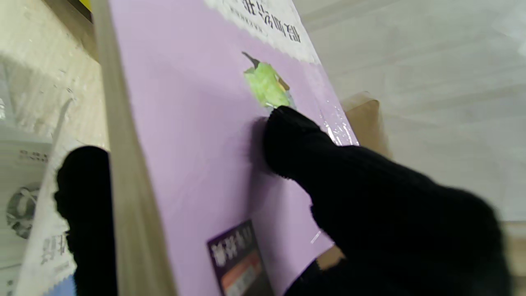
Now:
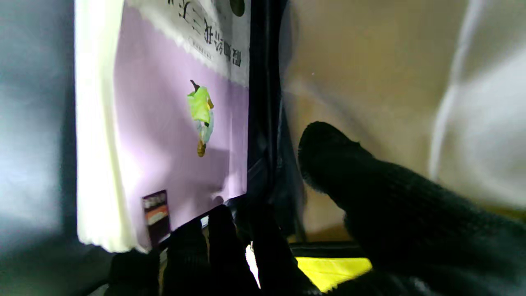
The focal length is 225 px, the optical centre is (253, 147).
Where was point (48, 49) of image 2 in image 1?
out of view
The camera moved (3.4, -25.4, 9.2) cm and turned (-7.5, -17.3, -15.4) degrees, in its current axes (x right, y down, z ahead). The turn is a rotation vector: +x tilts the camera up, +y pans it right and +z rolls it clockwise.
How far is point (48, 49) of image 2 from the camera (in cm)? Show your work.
Match in image 1: out of view, so can't triangulate
Depth by eye ≈ 10.5 cm
